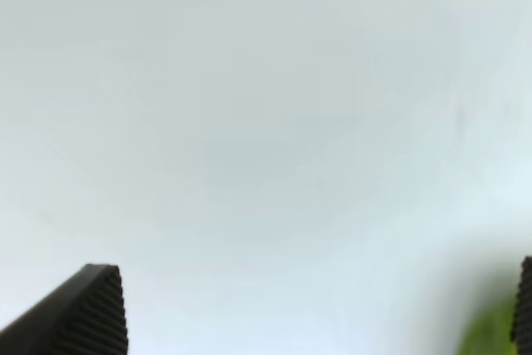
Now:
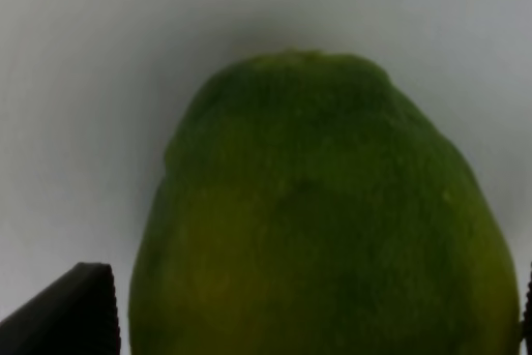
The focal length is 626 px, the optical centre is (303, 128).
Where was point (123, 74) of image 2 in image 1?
[438, 272]
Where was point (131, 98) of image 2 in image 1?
[438, 285]
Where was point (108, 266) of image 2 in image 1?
on the gripper
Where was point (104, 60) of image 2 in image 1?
[430, 263]
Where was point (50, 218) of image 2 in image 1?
[374, 341]
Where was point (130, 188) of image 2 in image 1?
[422, 334]
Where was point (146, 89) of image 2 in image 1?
[447, 282]
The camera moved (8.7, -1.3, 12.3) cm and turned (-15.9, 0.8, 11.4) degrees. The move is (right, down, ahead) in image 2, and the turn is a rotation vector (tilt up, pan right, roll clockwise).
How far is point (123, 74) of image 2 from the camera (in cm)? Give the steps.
Same point in image 1: (438, 272)
Lens distortion: small
With the camera's turn undone = (438, 272) rotated by (15.9, -0.8, -11.4) degrees = (435, 69)
Parallax in x = 435 − 123 = 312 px
Pixels from centre = 435 − 303 = 132 px
Depth = (focal length × move right − pixels from centre × move ahead) ÷ parallax = (626 × 8.7 − 132 × 12.3) ÷ 312 = (5446.2 − 1623.6) ÷ 312 = 3822.6 ÷ 312 = 12.3 cm
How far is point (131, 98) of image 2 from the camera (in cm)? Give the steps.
Same point in image 1: (438, 285)
Lens distortion: small
With the camera's turn undone = (438, 285) rotated by (15.9, -0.8, -11.4) degrees = (436, 81)
Parallax in x = 436 − 131 = 305 px
Pixels from centre = 436 − 303 = 133 px
Depth = (focal length × move right − pixels from centre × move ahead) ÷ parallax = (626 × 8.7 − 133 × 12.3) ÷ 305 = (5446.2 − 1635.9) ÷ 305 = 3810.3 ÷ 305 = 12.5 cm
